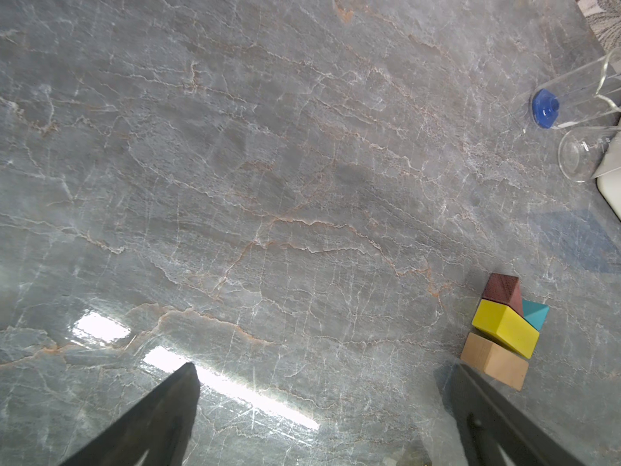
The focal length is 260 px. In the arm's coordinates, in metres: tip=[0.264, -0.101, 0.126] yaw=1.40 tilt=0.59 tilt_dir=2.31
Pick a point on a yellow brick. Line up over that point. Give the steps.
Yellow brick: pixel (496, 319)
Where the gripper would land: (264, 298)
Error right in the image ≈ 0.225 m
Error up in the image ≈ -0.035 m
Image right, in the arm's axes = (cos(yaw), sin(yaw)) = (cos(1.40), sin(1.40)) = (0.170, 0.985)
Image up, in the arm's axes = (-sin(yaw), cos(yaw)) = (-0.985, 0.170)
Move = error right × image right + error up × image up = 0.225 × (0.170, 0.985) + (-0.035) × (-0.985, 0.170) = (0.073, 0.216) m
Target = tip + move = (0.264, -0.101) + (0.073, 0.216) = (0.337, 0.115) m
Distance to move = √(0.073² + 0.216²) = 0.228 m
Lined up to begin with (within 0.02 m)? 0.228 ≥ 0.02, so no
